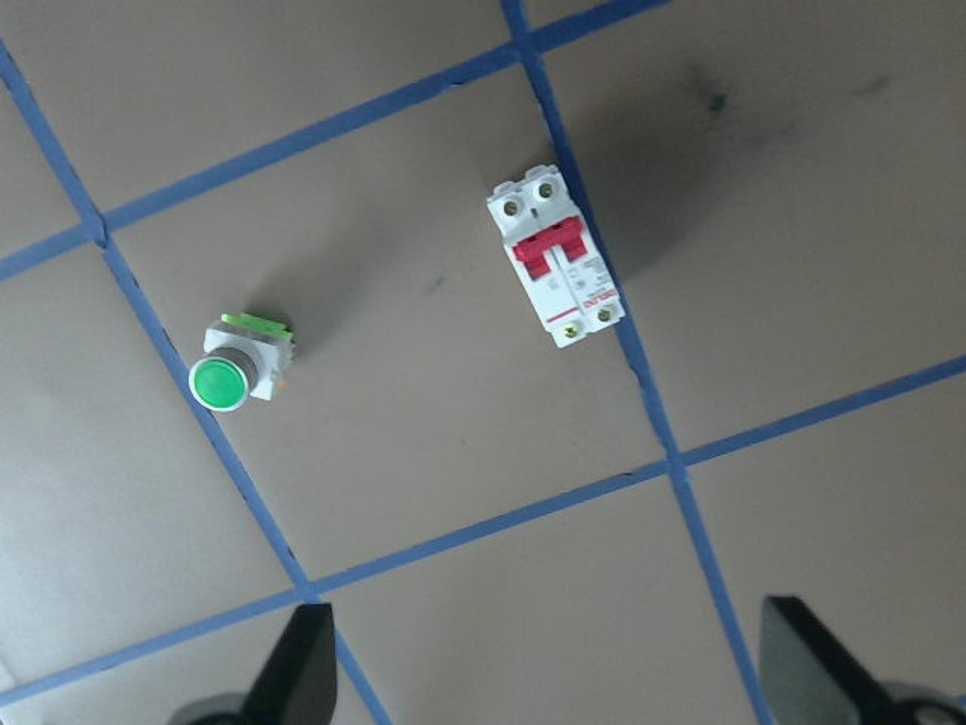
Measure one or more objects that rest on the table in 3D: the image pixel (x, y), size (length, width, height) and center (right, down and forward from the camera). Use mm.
1. white circuit breaker: [550, 245], [79, 36, 69], [34, -52, 332] mm

